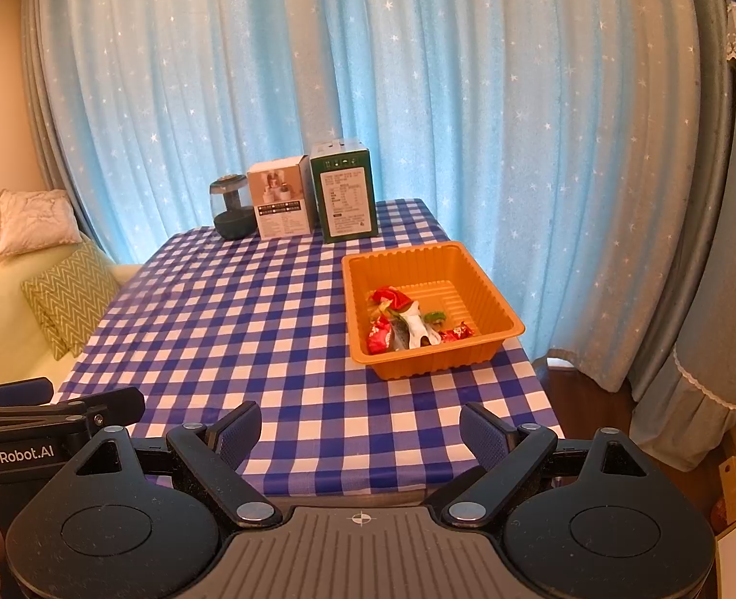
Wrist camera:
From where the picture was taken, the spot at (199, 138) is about 109 centimeters away.
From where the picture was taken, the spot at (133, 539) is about 4 centimeters away.
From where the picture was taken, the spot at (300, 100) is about 90 centimeters away.
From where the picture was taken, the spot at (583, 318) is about 124 centimeters away.
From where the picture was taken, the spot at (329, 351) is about 52 centimeters away.
